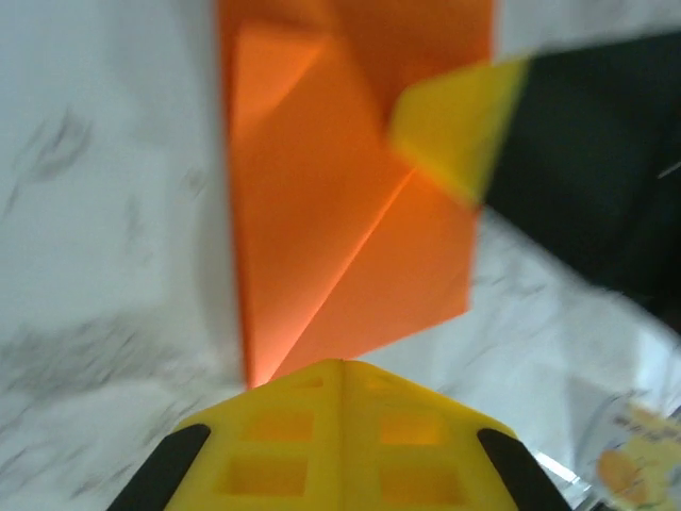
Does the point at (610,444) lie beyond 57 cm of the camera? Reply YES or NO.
NO
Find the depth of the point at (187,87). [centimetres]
about 9.0 cm
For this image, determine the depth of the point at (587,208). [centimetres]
about 9.1 cm
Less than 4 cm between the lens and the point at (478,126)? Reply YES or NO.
NO
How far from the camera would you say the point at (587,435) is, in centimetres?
about 29.5 cm
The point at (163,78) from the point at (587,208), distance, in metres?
about 0.096 m
